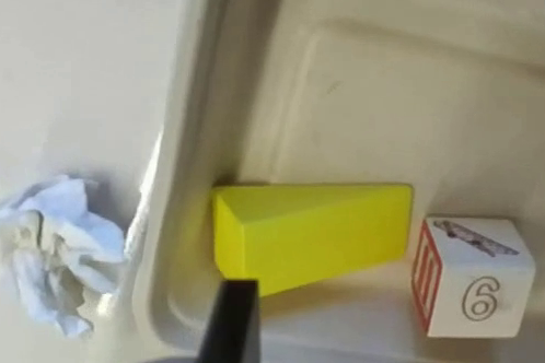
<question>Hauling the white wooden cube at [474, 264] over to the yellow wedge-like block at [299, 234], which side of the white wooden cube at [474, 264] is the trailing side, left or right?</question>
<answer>right</answer>
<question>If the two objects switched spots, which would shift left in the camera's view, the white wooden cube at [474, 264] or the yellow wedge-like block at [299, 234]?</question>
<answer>the white wooden cube</answer>
